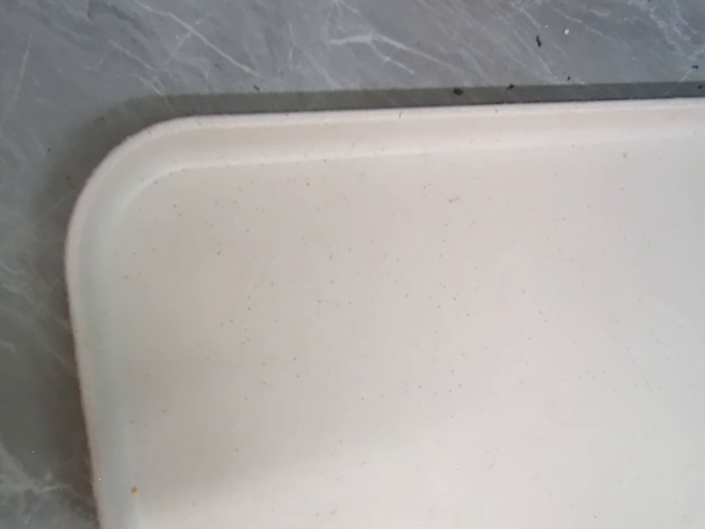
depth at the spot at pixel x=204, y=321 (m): 0.164
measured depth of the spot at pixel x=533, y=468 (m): 0.195
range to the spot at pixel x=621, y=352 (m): 0.212
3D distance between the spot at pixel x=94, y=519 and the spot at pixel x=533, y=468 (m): 0.132
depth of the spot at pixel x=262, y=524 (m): 0.163
